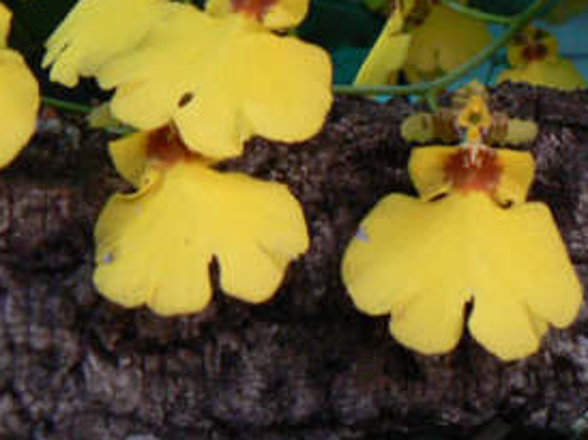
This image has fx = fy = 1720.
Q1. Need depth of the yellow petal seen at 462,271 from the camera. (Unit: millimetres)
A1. Its depth is about 298 millimetres.

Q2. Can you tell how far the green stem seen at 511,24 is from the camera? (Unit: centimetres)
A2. I'd say 36.6 centimetres.

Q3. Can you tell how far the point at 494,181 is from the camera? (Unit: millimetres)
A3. Somewhere near 309 millimetres.

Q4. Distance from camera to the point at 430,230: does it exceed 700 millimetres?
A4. No

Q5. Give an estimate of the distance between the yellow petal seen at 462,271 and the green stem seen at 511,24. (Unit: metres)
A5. 0.080 metres

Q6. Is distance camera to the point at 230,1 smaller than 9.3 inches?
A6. No

